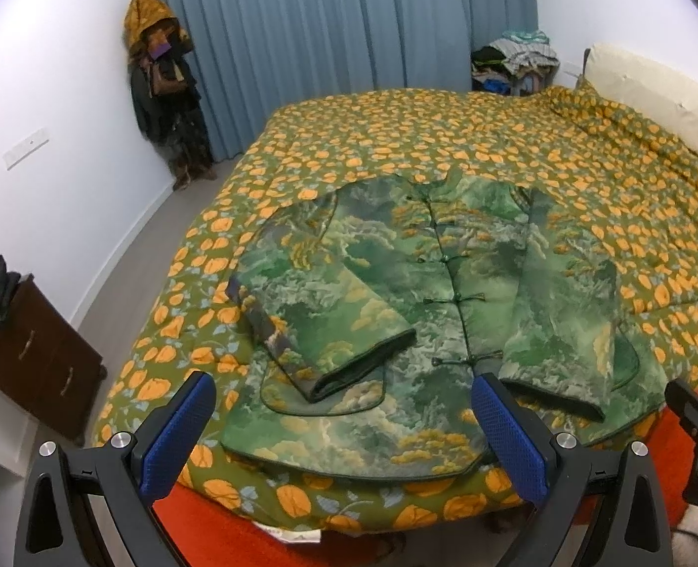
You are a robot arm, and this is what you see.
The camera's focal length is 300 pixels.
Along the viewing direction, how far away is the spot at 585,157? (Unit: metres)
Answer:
around 0.797 m
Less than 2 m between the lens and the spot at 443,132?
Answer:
yep
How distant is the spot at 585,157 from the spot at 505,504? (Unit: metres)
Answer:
around 1.134 m
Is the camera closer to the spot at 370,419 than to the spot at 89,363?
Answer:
yep
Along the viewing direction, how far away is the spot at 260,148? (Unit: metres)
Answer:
around 0.978 m
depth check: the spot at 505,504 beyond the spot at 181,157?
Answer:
nope
